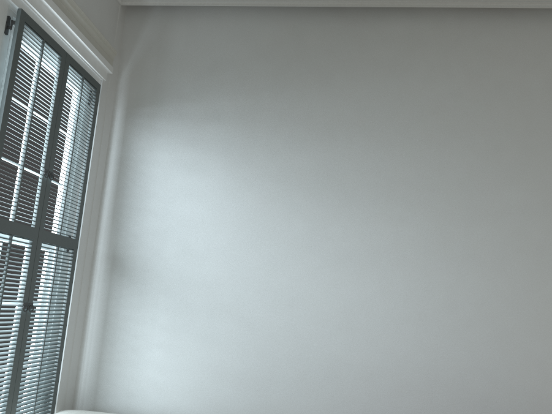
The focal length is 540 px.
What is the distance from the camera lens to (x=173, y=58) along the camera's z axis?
3578 millimetres

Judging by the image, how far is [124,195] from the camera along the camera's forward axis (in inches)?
135

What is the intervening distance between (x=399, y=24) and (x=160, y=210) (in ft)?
6.28

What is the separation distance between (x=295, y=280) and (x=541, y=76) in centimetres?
192

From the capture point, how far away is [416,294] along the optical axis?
312cm

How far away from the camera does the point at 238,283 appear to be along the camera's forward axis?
3247 millimetres

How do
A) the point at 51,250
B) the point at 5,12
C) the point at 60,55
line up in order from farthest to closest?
1. the point at 51,250
2. the point at 60,55
3. the point at 5,12

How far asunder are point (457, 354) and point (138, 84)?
2574 mm

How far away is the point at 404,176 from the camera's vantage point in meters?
3.26

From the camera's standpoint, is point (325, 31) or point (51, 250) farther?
point (325, 31)

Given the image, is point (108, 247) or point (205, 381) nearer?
point (205, 381)

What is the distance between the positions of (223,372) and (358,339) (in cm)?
80

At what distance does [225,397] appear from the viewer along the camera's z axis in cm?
313

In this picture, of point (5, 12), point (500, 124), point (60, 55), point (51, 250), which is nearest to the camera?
point (5, 12)

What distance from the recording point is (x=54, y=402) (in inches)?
117

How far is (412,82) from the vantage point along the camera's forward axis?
11.1 feet

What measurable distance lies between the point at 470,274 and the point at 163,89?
2.22m

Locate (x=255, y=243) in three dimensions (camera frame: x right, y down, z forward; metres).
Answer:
(-0.12, 0.22, 3.28)

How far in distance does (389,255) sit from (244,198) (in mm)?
937

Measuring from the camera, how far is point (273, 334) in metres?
3.17

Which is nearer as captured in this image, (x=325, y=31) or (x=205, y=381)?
(x=205, y=381)

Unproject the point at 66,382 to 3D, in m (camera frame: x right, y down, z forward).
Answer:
(-1.22, 1.02, 3.15)

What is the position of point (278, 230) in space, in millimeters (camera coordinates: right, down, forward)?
(15, 143, 3282)
